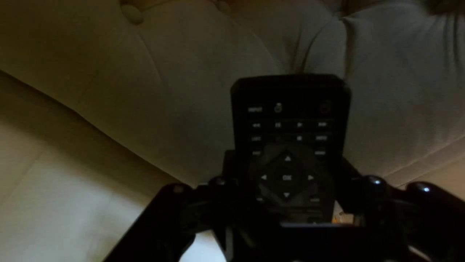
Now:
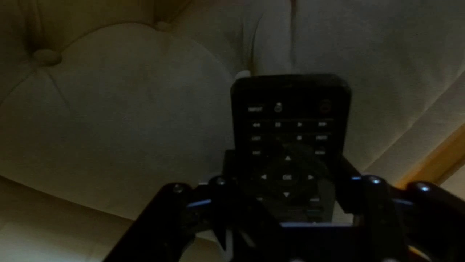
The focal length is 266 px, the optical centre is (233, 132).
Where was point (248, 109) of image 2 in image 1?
moved
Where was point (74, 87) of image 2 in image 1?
[162, 56]
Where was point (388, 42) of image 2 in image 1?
[423, 102]
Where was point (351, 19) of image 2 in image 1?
[402, 75]
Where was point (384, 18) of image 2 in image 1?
[427, 84]
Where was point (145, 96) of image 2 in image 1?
[217, 79]
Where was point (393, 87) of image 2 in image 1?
[412, 134]
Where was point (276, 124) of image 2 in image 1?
moved
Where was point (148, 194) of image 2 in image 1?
[200, 160]
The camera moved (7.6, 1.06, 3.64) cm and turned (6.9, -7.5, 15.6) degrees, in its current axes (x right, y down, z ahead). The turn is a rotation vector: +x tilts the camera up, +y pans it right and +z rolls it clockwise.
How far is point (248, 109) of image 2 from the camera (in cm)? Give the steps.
Match in image 1: it moved, so can't triangulate
Estimated depth ≈ 13.6 cm
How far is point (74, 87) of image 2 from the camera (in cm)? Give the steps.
Match in image 1: (162, 56)
Lens distortion: small
Without the rotation = (162, 56) rotated by (-6.9, 7.5, -15.6) degrees = (186, 107)
Shift in x = 186 − 74 = 112 px
Pixels from centre = 186 − 233 = -47 px
Depth = (focal length × move right − pixels from centre × move ahead) ÷ shift = (266 × 7.6 − (-47) × 3.64) ÷ 112 = (2021.6 − (-171.08)) ÷ 112 = 2192.68 ÷ 112 = 19.6 cm
